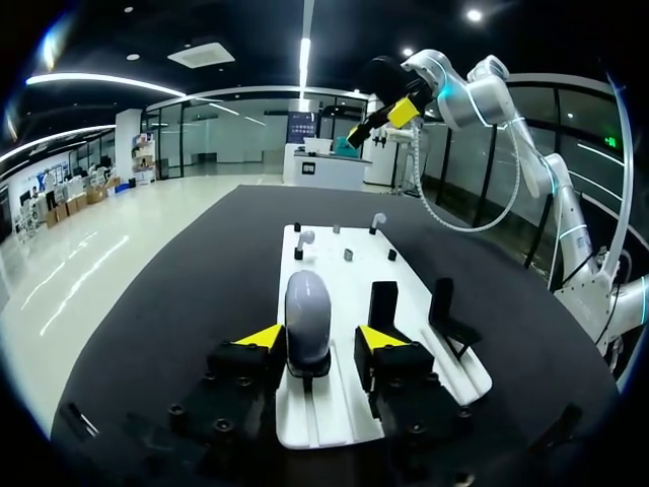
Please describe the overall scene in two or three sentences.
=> A gripper with yellow-tipped fingers is positioned over a dark table that holds a white board with several small grey and black parts. Another robotic arm stands to the right, and the surrounding room has a glossy pale floor, glass partitions and bright linear ceiling lights. Boxes and other items are gathered along the left side of the room.
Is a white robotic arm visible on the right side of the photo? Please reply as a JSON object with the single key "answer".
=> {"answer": "yes"}
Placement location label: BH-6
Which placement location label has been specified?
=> BH-6
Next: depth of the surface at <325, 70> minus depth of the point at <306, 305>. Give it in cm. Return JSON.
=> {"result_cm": 291.9}
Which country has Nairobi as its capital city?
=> Kenya
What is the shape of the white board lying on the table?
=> The white board is roughly rectangular with rounded corners.
